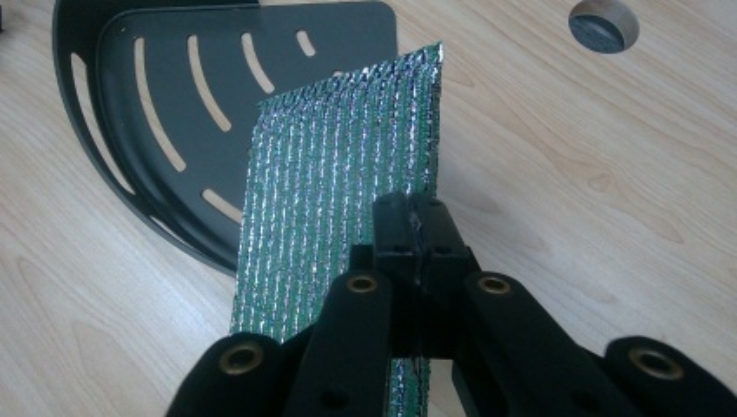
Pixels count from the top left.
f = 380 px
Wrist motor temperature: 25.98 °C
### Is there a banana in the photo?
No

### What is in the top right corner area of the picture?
It is a round hole in the wooden surface.

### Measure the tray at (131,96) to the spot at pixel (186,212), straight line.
101 millimeters

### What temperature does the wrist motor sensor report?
25.98 °C

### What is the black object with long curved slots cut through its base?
A shelf or tray

